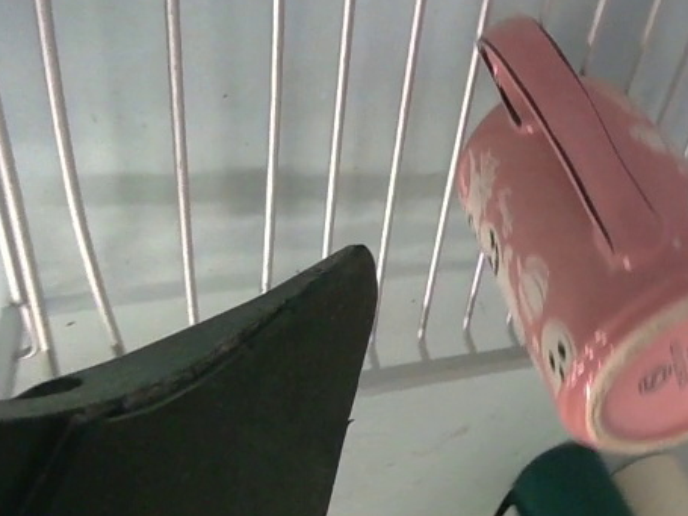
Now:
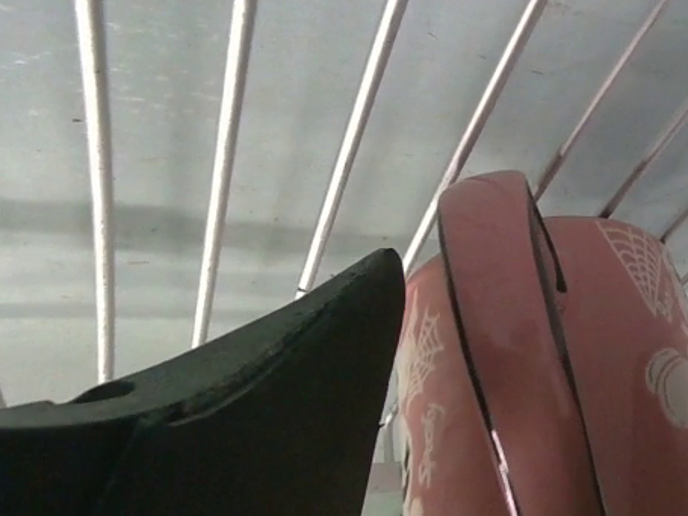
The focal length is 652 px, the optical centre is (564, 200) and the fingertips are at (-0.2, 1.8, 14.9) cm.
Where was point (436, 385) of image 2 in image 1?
[505, 172]
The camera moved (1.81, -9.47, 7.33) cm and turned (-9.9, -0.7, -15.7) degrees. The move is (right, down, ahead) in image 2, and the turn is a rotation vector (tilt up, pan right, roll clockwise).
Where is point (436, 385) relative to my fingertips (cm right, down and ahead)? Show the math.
Match in image 1: (505, 172)
Lens distortion: small
Corrected for the turn = (505, 172) rotated by (9.9, 0.7, 15.7) degrees = (537, 44)
Parallax in y = 44 − 385 = -341 px
Pixels from centre = 44 − 200 = -156 px
Depth = (focal length × move down − pixels from centre × move ahead) ÷ parallax = (652 × (-9.47) − (-156) × 7.33) ÷ (-341) = (-6174.44 − (-1143.48)) ÷ (-341) = -5030.96 ÷ (-341) = 14.8 cm
Right of the camera = (x − centre x) × depth ÷ focal length = (436 − 564) × 14.8 ÷ 652 = -2.9 cm
Down from the camera = (y − centre y) × depth ÷ focal length = (385 − 200) × 14.8 ÷ 652 = 4.2 cm
Offset = (right, down, depth) − fingertips = (-2.9, 4.2, 14.8) − (-0.2, 1.8, 14.9) = (-2.7, 2.4, -0.1) cm
Is that point where the fingertips would close? maybe
